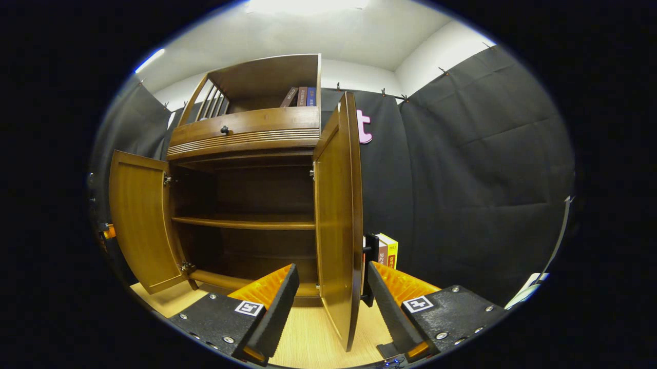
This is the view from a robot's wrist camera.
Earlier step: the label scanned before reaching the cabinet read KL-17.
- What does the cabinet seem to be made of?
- The cabinet seems to be made of brown wood.
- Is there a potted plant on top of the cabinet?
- No, there isn't one.
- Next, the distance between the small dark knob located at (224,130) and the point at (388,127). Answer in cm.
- It comes to 104.9cm.
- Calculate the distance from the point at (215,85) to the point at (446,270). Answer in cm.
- Best guess: 176.2cm.
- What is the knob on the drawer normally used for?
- Pulling the drawer open
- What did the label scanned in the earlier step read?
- KL-17
